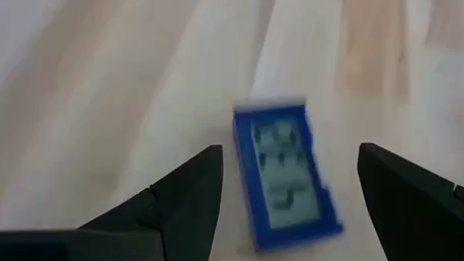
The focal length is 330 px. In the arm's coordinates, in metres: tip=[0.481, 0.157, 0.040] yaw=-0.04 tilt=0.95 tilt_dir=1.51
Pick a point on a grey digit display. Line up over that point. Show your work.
Grey digit display: pixel (283, 165)
Spot straight below the gripper: (289, 199)
Offset right in the picture: about -0.003 m
Offset up in the picture: about 0.015 m
Picture right, in the arm's axes = (cos(yaw), sin(yaw)) = (cos(-0.04), sin(-0.04)) = (0.999, -0.040)
Picture up, in the arm's axes = (-sin(yaw), cos(yaw)) = (0.040, 0.999)
Move = offset right * picture right + offset up * picture up = -0.003 * (0.999, -0.040) + 0.015 * (0.040, 0.999) = (-0.002, 0.015) m
Target = tip + move = (0.481, 0.157) + (-0.002, 0.015) = (0.479, 0.172) m
Distance to move = sqrt((-0.002)^2 + 0.015^2) = 0.015 m
Lined up before moving (within 0.02 m)? 0.015 < 0.02, so yes
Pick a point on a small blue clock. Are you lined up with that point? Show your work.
Small blue clock: pixel (292, 211)
Spot straight below the gripper: (289, 199)
Offset right in the picture: about 0.001 m
Offset up in the picture: about -0.005 m
Picture right, in the arm's axes = (cos(yaw), sin(yaw)) = (cos(-0.04), sin(-0.04)) = (0.999, -0.040)
Picture up, in the arm's axes = (-sin(yaw), cos(yaw)) = (0.040, 0.999)
Move = offset right * picture right + offset up * picture up = 0.001 * (0.999, -0.040) + (-0.005) * (0.040, 0.999) = (0.001, -0.005) m
Target = tip + move = (0.481, 0.157) + (0.001, -0.005) = (0.482, 0.152) m
Distance to move = sqrt(0.001^2 + (-0.005)^2) = 0.005 m
Lined up (within 0.02 m)? 0.005 < 0.02, so yes
